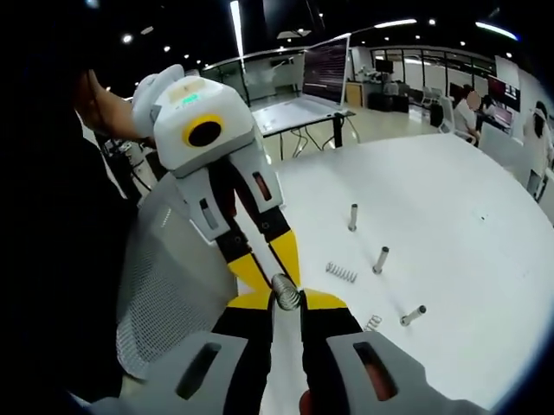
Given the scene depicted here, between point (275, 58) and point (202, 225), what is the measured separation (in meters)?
6.458

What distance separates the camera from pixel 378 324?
0.195 meters

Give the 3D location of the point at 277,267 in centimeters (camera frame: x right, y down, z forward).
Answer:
(-1.1, 9.7, 30.3)

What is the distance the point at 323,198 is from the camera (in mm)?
417

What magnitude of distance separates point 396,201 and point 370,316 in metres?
0.269

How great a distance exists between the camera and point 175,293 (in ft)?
0.680

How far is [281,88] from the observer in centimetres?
497.2

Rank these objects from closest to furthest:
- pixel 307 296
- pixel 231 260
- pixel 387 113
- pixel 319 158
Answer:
1. pixel 307 296
2. pixel 231 260
3. pixel 319 158
4. pixel 387 113

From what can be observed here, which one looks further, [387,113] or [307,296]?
[387,113]

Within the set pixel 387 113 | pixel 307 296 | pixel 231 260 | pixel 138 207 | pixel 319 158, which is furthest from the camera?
pixel 387 113

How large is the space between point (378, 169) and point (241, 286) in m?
0.461

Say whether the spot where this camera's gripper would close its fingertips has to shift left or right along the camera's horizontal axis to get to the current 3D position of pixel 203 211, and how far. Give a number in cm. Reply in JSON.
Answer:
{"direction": "left", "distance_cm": 6.8}

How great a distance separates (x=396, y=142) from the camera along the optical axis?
0.597 m

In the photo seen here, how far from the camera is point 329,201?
1.329ft

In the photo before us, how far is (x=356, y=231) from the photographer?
1.077 feet

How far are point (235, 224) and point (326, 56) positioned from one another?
0.616 m

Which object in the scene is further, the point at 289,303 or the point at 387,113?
the point at 387,113

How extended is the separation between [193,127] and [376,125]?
11.961 ft

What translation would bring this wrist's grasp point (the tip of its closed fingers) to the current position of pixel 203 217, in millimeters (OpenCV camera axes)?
(-68, -57, 11)

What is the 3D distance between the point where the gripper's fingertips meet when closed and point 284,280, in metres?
0.012

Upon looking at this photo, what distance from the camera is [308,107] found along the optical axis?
550 mm

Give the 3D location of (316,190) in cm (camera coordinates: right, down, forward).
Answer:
(8.0, -5.0, 44.3)

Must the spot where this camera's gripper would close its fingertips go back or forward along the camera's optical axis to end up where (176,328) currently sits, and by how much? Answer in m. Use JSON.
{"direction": "forward", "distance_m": 0.038}

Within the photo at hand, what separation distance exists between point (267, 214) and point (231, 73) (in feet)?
21.584

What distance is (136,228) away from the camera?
21.0 centimetres

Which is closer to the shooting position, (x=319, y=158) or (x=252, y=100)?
(x=319, y=158)

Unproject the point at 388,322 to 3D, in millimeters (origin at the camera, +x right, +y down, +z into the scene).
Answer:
(147, 158, 192)
